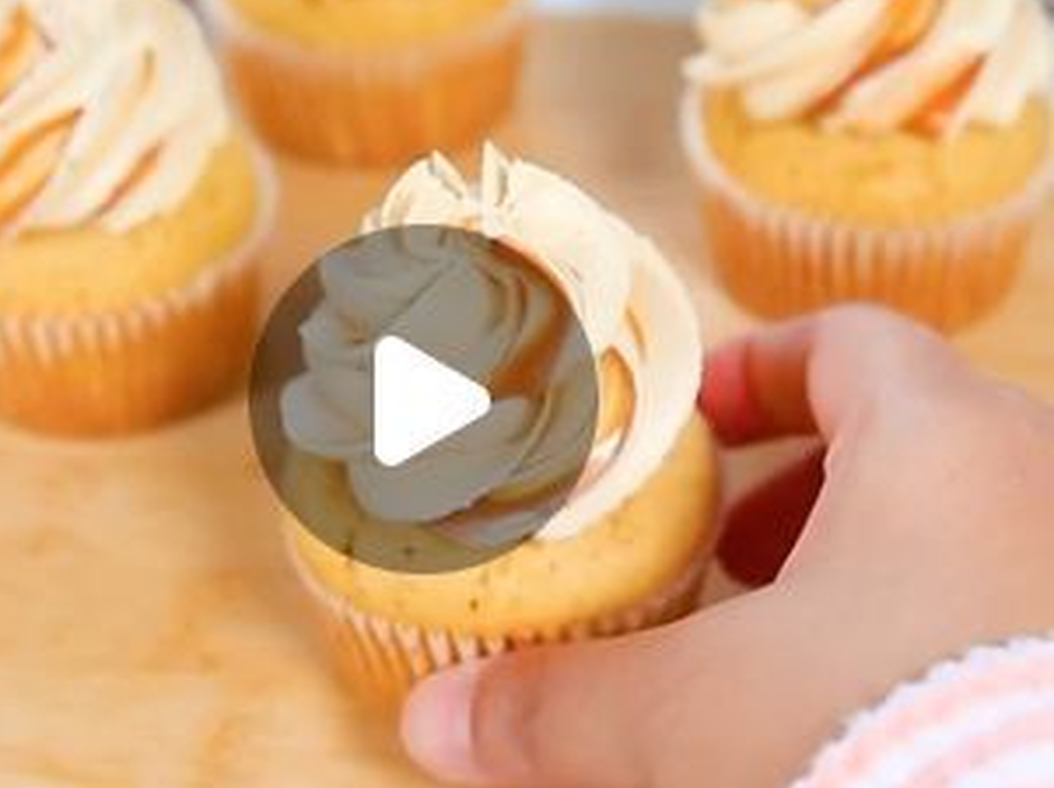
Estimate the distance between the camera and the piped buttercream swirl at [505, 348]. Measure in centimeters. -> Somewhere near 59.9cm.
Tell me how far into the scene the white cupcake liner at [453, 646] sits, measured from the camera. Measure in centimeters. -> Looks like 62.2cm.
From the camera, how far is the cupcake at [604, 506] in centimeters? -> The cupcake at [604, 506] sits about 60.7cm away.
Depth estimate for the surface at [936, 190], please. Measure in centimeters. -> The camera is 70.3cm from the surface at [936, 190].
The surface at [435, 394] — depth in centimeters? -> It's 60.3cm away.
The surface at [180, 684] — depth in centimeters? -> The surface at [180, 684] sits about 65.9cm away.
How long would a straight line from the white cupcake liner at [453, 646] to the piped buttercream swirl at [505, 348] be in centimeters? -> Approximately 5.2cm.
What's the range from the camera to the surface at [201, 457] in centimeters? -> I'd estimate 71.1cm.
